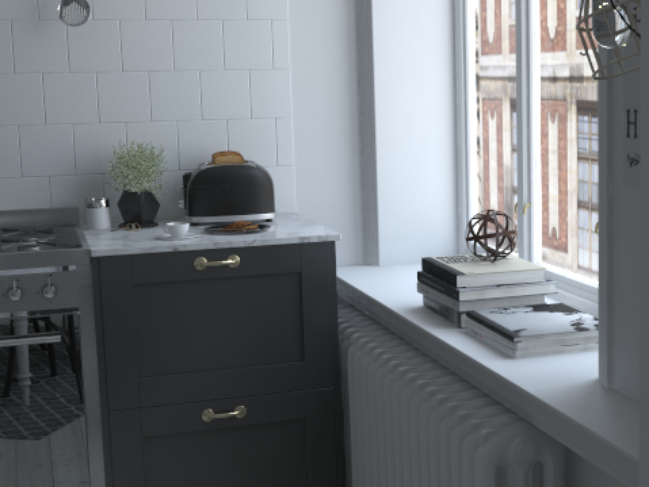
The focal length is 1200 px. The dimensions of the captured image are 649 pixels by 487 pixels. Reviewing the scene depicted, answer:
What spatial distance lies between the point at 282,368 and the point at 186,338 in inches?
11.9

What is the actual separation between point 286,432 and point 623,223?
5.28ft

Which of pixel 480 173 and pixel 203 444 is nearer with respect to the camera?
pixel 203 444

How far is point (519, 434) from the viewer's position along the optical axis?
2640 millimetres

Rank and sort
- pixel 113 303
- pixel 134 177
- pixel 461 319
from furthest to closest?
1. pixel 134 177
2. pixel 113 303
3. pixel 461 319

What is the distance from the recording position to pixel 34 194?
13.2 ft

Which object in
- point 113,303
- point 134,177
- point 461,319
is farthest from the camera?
point 134,177

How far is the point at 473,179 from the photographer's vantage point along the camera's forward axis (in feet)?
13.9

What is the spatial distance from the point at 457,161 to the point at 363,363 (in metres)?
1.05

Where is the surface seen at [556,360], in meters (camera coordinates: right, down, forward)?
(0.54, 0.28, 2.78)

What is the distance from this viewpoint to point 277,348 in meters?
3.67

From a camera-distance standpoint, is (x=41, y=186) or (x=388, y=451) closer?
(x=388, y=451)

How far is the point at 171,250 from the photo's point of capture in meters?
3.54

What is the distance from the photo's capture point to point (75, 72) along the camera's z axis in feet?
13.2

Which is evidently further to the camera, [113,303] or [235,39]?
[235,39]

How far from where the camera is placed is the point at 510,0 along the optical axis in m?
3.81

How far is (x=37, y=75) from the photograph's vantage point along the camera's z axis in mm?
3994

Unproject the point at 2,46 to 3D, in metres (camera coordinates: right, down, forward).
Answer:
(-1.01, -0.63, 3.96)

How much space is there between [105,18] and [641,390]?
106 inches

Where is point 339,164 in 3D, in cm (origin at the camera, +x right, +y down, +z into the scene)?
(5, -28, 427)

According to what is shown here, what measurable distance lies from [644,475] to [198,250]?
1.96 meters

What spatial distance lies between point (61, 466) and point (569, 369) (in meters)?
1.61

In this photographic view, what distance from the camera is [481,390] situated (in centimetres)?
296
